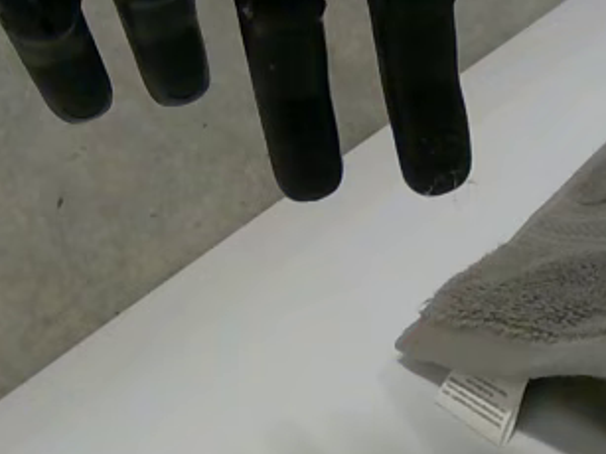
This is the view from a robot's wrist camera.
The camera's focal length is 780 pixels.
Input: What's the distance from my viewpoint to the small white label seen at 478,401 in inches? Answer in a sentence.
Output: The distance between the lens and the small white label seen at 478,401 is 9.8 inches.
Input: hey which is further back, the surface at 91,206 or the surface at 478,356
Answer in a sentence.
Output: Of the surface at 91,206 and the surface at 478,356, the camera is farther from the surface at 91,206.
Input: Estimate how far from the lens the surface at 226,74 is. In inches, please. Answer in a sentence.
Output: Looking through the camera, the surface at 226,74 is about 26.7 inches away.
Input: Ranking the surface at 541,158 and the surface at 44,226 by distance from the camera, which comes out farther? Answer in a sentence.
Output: Measured from the camera, the farther of the surface at 541,158 and the surface at 44,226 is the surface at 44,226.
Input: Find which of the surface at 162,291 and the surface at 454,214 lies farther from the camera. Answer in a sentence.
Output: Of the surface at 162,291 and the surface at 454,214, the one sitting further away is the surface at 162,291.
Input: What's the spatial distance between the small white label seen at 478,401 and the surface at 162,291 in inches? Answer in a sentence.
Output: The distance from the small white label seen at 478,401 to the surface at 162,291 is 17.2 inches.
